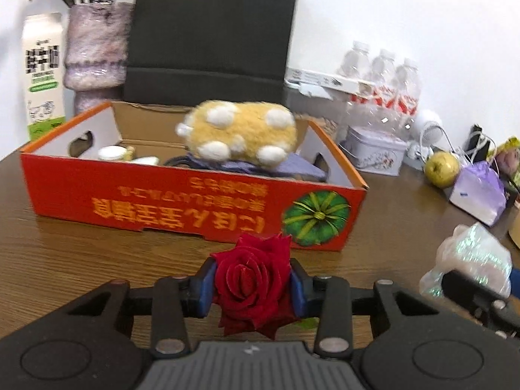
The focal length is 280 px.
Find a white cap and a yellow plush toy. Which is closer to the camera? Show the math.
White cap: pixel (113, 152), depth ≈ 34.2 cm
Yellow plush toy: pixel (259, 134), depth ≈ 23.5 cm
Depths: 23.5 < 34.2
Answer: yellow plush toy
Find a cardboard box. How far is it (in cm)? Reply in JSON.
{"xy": [69, 184], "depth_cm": 21.2}
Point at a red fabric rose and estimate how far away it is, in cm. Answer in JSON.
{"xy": [253, 296], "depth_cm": 12.1}
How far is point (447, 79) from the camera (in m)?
0.51
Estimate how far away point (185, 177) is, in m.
0.21
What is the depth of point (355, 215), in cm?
23.5
